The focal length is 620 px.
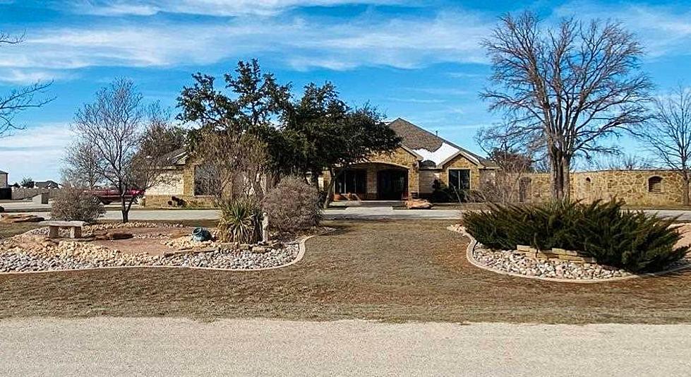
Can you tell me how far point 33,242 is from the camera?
1443 cm

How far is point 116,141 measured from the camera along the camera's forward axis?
827 inches

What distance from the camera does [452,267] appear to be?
40.0 ft

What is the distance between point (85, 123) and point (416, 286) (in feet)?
49.8

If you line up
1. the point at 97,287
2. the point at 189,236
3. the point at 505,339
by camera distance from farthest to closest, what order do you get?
1. the point at 189,236
2. the point at 97,287
3. the point at 505,339

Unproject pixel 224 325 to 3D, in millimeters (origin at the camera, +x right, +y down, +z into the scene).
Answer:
(-1326, 1500, 6797)

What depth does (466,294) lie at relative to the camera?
9.53m

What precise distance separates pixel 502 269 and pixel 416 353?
22.8 ft

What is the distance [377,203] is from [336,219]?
15722 millimetres

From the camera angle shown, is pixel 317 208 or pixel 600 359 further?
pixel 317 208

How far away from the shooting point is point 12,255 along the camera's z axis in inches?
512

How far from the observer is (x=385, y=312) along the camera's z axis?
305 inches

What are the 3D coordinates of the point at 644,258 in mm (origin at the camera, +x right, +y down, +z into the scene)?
(5429, 1264, 11312)

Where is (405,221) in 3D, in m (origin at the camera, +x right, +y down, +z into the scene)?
(2.23, 1.22, 23.09)

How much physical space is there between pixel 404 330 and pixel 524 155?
61.5 ft

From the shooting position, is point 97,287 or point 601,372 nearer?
point 601,372

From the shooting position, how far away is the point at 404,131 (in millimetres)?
50062

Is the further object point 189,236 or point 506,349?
point 189,236

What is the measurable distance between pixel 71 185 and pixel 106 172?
1173mm

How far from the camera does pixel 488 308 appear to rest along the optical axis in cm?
823

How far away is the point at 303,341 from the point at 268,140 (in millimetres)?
16918

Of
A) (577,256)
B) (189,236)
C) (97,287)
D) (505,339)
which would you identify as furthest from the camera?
(189,236)

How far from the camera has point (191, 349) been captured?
5695mm
